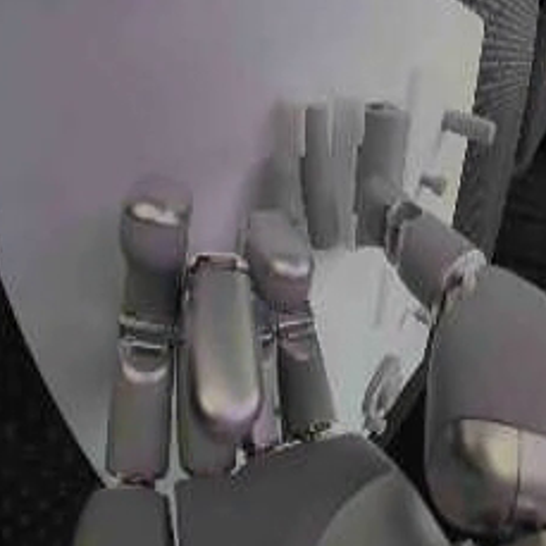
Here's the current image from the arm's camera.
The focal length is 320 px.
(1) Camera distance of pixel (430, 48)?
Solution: 18.1 centimetres.
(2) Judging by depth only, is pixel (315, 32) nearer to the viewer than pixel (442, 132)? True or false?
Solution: True.
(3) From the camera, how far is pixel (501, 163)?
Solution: 46.5 centimetres.
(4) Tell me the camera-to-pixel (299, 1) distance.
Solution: 11.1 centimetres.
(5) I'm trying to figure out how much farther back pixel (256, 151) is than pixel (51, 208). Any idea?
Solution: 4.0 centimetres.
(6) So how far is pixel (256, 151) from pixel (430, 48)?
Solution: 15.2 centimetres.
